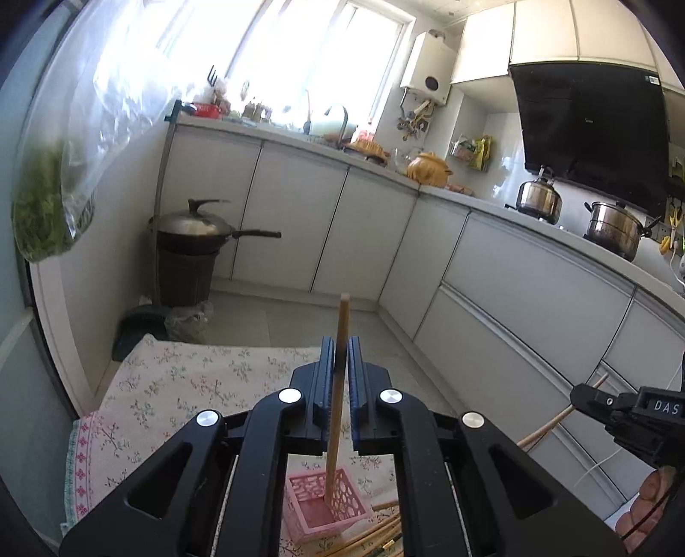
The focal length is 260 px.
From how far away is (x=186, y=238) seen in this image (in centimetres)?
73.2

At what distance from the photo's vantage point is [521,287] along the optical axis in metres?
0.714

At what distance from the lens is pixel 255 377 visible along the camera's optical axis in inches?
18.15

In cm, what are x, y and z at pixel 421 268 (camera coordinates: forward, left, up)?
(120.5, -36.8, 5.4)

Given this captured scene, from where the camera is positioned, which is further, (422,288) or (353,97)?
(353,97)

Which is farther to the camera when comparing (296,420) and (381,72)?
(381,72)

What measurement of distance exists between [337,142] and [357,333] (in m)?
1.079

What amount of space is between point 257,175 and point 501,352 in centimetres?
115.2

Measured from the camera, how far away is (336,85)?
1.460 meters

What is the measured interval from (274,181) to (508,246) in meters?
0.953

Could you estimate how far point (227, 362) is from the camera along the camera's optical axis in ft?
1.529

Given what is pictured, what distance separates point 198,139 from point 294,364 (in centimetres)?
95.1

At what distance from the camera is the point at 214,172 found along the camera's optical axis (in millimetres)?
936

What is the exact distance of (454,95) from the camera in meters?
1.402

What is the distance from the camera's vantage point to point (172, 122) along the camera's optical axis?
0.520m

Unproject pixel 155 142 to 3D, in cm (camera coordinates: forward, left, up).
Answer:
(66.3, 66.2, 48.7)

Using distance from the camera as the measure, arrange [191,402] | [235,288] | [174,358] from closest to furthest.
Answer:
[191,402] → [174,358] → [235,288]

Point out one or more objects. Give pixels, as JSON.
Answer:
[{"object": "plain wooden chopstick", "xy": [336, 411]}, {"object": "pink perforated plastic basket", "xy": [323, 509]}]
